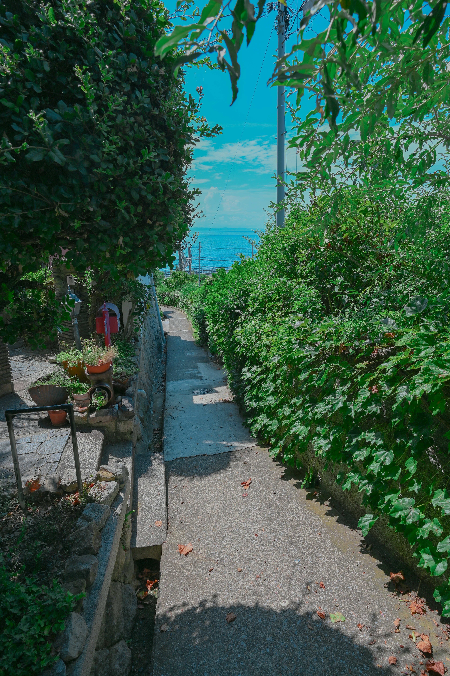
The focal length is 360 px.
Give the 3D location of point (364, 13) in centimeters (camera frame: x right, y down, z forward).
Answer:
(34, -78, 88)

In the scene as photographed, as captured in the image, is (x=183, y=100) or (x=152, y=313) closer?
(x=183, y=100)

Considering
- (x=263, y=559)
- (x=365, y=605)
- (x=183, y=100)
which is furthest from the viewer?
(x=263, y=559)

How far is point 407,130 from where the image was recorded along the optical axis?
257 cm

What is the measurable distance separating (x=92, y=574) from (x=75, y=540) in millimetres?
320

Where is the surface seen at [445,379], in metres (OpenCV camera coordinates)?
(1.25, 0.23, 2.07)

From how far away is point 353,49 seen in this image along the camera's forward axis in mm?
1684

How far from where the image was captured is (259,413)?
18.5ft

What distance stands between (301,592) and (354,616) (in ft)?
1.36

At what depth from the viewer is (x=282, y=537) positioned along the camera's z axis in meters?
3.47

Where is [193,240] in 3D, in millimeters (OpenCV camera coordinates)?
(-984, -3004, 11227)

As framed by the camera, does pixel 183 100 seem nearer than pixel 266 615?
Yes

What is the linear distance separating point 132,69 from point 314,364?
111 inches

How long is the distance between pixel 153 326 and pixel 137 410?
944 centimetres

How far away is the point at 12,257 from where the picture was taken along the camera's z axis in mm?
1854

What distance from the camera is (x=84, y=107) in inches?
67.4

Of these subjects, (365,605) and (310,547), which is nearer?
(365,605)

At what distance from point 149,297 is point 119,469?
20.1 feet

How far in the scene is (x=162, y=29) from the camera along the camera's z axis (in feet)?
6.52

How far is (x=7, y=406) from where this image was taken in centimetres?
572

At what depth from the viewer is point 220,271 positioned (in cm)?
1128

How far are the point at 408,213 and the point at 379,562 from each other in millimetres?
2850

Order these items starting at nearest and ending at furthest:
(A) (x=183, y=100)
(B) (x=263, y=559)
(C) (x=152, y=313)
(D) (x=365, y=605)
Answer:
(A) (x=183, y=100), (D) (x=365, y=605), (B) (x=263, y=559), (C) (x=152, y=313)
